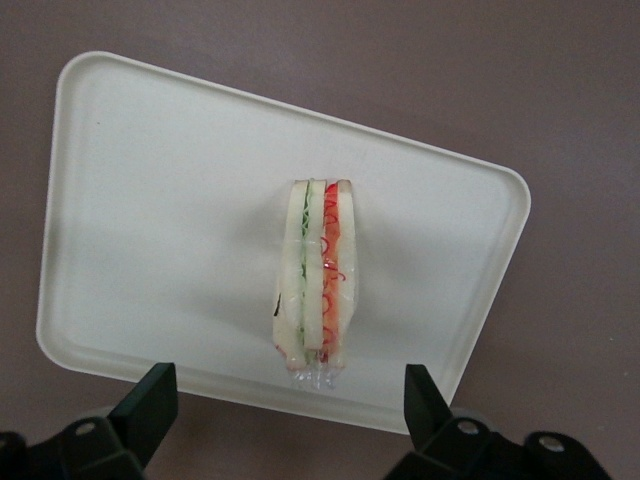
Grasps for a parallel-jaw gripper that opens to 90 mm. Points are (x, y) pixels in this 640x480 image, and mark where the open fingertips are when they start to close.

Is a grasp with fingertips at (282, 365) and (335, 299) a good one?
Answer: No

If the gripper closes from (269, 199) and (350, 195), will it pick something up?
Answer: No

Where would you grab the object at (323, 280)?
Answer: [[257, 330], [373, 319]]

